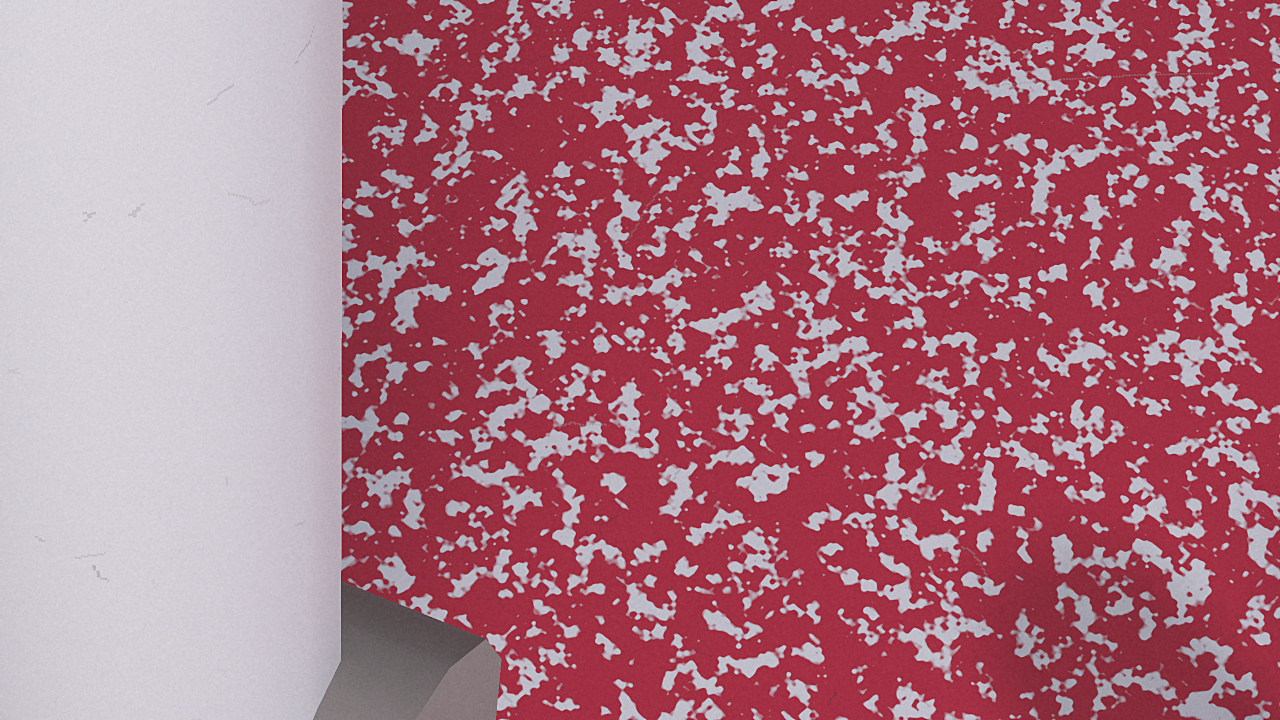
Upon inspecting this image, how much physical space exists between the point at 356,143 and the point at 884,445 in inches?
7.12

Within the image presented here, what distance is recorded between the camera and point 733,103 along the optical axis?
0.717 metres

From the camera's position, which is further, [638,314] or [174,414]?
[638,314]

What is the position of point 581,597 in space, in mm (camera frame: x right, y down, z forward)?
(-16, 63, 638)

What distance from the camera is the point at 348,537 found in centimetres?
64.6

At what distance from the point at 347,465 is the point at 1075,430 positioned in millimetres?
201

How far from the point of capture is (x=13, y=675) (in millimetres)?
324

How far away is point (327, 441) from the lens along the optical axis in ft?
1.074

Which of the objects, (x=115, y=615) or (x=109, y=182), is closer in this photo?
(x=109, y=182)

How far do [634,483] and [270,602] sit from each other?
0.327m

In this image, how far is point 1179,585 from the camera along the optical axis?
64.2 cm

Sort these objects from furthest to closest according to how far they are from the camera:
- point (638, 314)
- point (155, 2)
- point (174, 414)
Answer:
point (638, 314), point (174, 414), point (155, 2)

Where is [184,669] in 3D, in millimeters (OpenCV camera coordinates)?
(-62, 42, 329)

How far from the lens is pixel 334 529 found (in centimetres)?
34.7

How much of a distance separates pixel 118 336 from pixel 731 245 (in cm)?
42.9

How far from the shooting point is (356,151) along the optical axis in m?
0.707

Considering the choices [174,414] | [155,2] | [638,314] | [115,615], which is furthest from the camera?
[638,314]

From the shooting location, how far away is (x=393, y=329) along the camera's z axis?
67.7cm

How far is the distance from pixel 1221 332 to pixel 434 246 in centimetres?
22.6

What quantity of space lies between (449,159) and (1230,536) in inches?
9.75

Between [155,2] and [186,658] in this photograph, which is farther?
[186,658]

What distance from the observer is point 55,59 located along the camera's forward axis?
0.240 metres

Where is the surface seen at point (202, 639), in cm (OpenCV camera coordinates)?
(-5.9, 3.8, 32.5)
